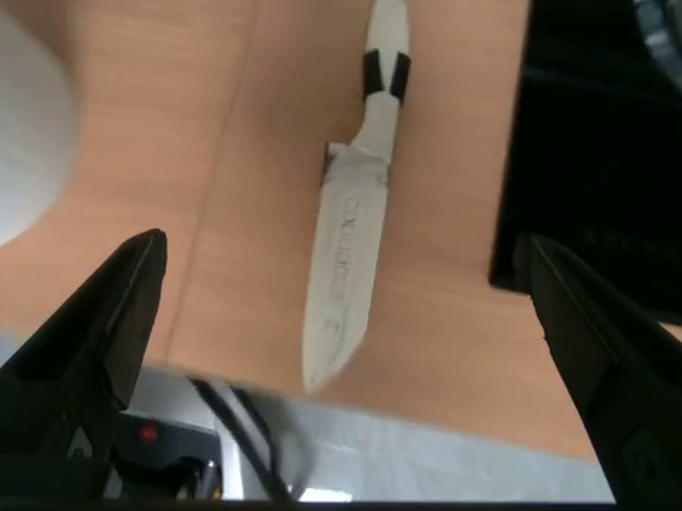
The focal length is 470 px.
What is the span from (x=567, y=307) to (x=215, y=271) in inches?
9.63

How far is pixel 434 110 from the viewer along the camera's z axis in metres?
0.311

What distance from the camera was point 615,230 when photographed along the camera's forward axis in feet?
0.993

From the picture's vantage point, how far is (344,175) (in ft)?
0.892

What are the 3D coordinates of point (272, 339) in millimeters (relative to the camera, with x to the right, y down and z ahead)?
(-46, 57, 311)

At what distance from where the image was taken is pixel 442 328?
0.313 metres

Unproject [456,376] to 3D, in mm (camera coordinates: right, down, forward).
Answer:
(76, 80, 314)

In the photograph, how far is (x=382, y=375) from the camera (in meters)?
0.315

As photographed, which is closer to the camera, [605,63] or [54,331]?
[54,331]

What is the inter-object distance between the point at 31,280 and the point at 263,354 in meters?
0.172

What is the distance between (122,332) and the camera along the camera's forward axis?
94 millimetres

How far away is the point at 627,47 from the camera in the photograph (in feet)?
0.986

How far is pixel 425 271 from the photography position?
1.027 feet

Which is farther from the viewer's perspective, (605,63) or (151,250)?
(605,63)

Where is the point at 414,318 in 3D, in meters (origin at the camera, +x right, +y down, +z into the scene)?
(0.048, 0.042, 0.313)

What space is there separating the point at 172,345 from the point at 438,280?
7.30 inches

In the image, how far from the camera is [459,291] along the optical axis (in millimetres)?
313

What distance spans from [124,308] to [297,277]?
0.215 m

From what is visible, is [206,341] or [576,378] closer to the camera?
[576,378]

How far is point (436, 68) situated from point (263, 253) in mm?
168

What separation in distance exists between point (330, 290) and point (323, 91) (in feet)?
0.442
